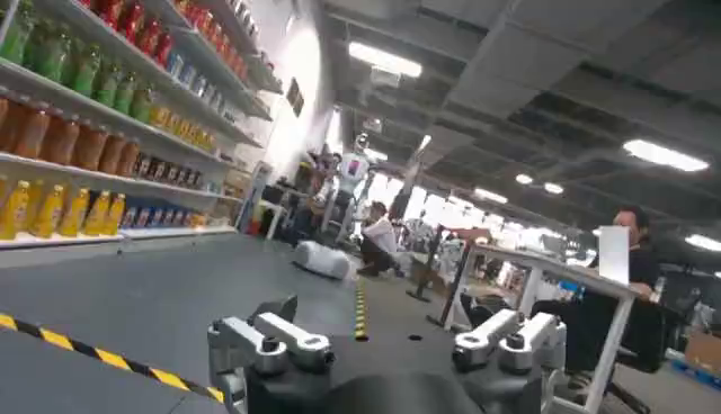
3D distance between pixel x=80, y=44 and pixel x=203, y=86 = 140.6 cm
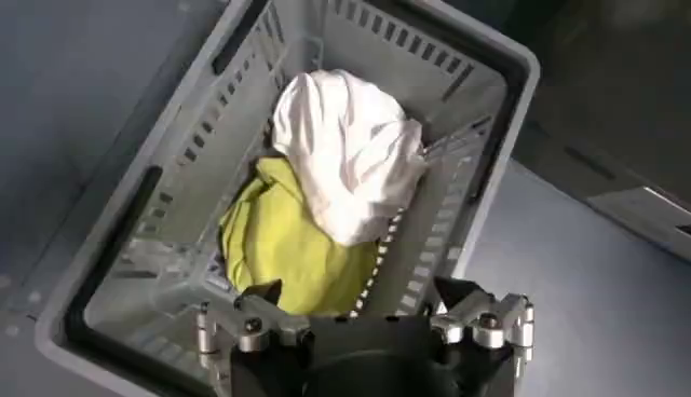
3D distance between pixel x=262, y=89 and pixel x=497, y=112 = 28.9 cm
